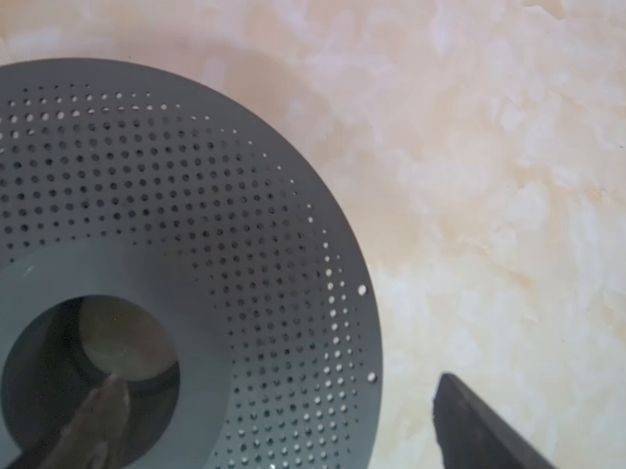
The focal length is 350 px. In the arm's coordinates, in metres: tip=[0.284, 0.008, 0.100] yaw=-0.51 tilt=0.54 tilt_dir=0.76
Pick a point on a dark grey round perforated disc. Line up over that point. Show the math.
Dark grey round perforated disc: pixel (89, 171)
Spot straight below the gripper: (258, 349)
Gap right in the picture ≈ -0.057 m
Gap up in the picture ≈ 0.060 m
Picture right, in the arm's axes = (cos(yaw), sin(yaw)) = (cos(-0.51), sin(-0.51)) = (0.873, -0.488)
Picture up, in the arm's axes = (-sin(yaw), cos(yaw)) = (0.488, 0.873)
Move = gap right × picture right + gap up × picture up = -0.057 × (0.873, -0.488) + 0.060 × (0.488, 0.873) = (-0.020, 0.080) m
Goal = tip + move = (0.284, 0.008) + (-0.020, 0.080) = (0.264, 0.088) m
Distance to move = √((-0.020)² + 0.080²) = 0.082 m
Lined up before moving (within 0.02 m)? 0.082 ≥ 0.02, so no
